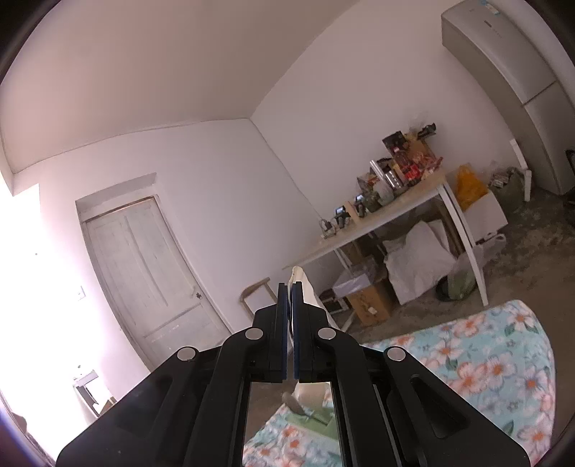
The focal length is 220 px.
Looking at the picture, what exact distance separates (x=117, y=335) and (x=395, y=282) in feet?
6.474

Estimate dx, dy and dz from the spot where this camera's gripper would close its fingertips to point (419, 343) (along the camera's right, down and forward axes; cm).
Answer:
(25.1, 17.8, 22.4)

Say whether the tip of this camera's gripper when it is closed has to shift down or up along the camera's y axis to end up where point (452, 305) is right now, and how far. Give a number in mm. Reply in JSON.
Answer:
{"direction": "down", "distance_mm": 367}

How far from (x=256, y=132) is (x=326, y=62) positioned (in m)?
1.378

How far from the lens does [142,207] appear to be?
1.728 m

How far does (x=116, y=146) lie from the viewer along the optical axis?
5.068 feet

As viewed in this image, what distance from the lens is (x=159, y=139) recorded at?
74.34 inches

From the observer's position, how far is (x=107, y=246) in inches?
54.98

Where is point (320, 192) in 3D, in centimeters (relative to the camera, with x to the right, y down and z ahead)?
(32.4, -52.5, 260.9)

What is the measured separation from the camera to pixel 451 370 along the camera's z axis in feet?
0.785

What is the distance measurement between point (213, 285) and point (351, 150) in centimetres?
188.5

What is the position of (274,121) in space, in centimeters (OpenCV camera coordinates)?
(-24.9, -151.4, 262.3)

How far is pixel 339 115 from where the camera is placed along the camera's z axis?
6.823ft

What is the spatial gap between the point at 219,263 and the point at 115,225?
105.6 centimetres

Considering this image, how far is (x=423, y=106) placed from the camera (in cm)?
151.2

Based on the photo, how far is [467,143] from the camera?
1378 millimetres

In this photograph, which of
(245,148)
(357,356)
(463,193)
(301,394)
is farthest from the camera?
(245,148)

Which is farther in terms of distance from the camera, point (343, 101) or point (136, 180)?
point (343, 101)

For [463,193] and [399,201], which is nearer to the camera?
[399,201]

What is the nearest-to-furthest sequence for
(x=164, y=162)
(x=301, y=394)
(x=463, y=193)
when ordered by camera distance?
(x=301, y=394) < (x=463, y=193) < (x=164, y=162)

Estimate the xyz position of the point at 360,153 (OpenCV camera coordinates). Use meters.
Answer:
(0.688, -0.862, 2.105)

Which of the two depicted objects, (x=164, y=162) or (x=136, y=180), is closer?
(x=136, y=180)

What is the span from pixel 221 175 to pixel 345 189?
53.73 inches

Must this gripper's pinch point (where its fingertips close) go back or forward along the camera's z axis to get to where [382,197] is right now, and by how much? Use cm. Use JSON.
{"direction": "forward", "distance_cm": 114.6}

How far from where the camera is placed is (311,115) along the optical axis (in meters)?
2.278

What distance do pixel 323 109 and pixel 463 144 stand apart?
4.981 ft

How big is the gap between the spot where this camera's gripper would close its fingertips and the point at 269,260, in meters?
2.050
